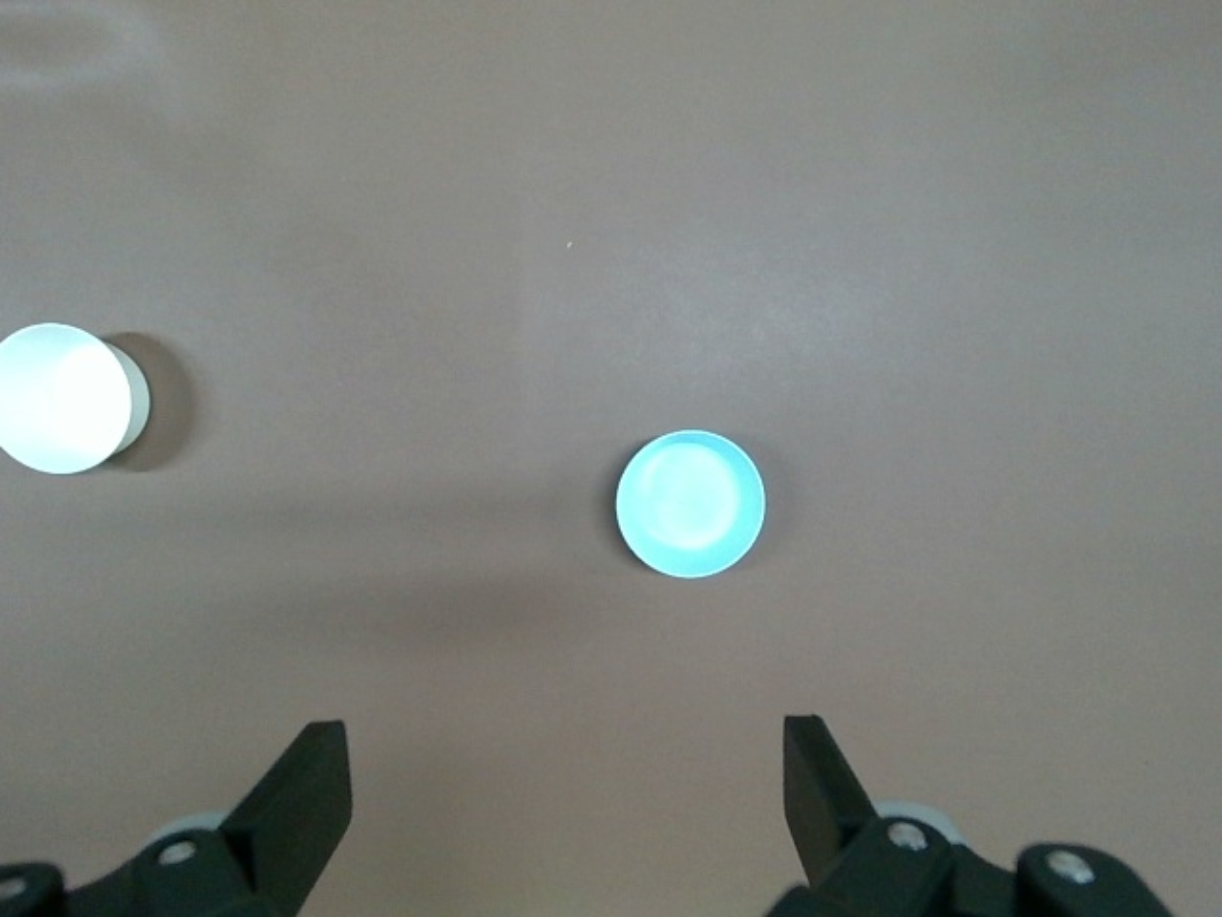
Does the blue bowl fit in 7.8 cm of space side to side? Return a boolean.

False

